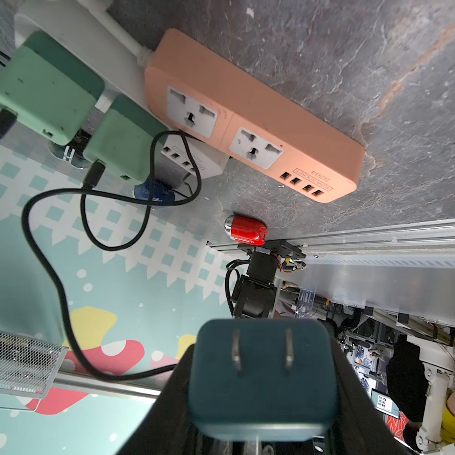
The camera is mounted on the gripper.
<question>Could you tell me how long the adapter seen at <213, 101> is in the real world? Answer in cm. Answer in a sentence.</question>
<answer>A ruler laid along the adapter seen at <213, 101> would read about 15.7 centimeters.</answer>
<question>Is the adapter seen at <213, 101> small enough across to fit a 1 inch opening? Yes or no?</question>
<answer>No.</answer>
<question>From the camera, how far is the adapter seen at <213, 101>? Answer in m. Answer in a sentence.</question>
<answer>The z-distance from the camera to the adapter seen at <213, 101> is 0.159 meters.</answer>
